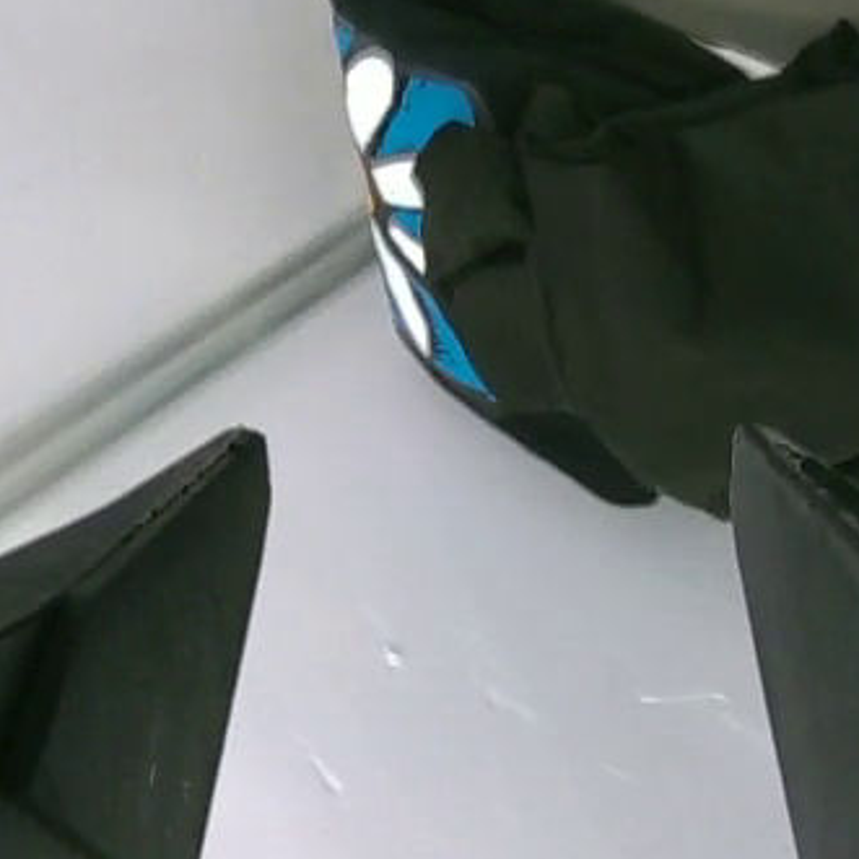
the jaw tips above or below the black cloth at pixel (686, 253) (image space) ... below
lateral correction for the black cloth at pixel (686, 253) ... right
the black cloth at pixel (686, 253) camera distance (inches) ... 12.4
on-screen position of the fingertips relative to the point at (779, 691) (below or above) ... above
